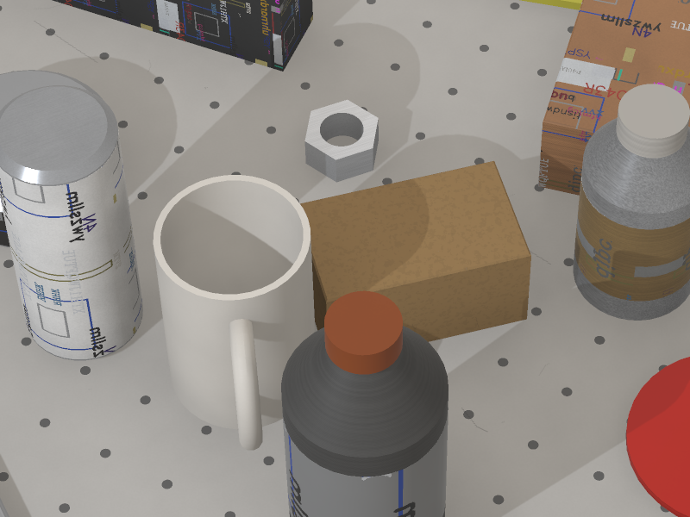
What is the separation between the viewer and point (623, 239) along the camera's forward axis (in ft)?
3.561

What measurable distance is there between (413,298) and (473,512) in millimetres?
97

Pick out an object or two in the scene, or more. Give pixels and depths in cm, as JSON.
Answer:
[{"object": "nut", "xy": [340, 125], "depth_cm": 119.2}]

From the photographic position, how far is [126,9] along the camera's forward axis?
1233mm

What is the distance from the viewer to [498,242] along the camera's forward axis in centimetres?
109.6

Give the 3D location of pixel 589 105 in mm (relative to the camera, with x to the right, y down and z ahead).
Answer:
(111, -70, 1143)

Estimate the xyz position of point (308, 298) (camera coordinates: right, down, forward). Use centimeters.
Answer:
(-1.5, 1.7, 105.9)

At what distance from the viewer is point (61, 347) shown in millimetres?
1112

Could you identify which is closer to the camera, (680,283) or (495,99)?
(680,283)

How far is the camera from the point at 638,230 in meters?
1.078

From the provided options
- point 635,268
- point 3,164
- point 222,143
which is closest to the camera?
point 3,164

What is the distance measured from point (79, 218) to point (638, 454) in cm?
26.1

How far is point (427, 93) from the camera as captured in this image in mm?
1213

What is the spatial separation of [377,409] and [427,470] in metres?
0.047

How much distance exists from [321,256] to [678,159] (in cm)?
16.0

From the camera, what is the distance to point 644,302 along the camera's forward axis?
44.07 inches

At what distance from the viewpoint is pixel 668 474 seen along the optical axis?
1.077 m

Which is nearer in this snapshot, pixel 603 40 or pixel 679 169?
pixel 679 169
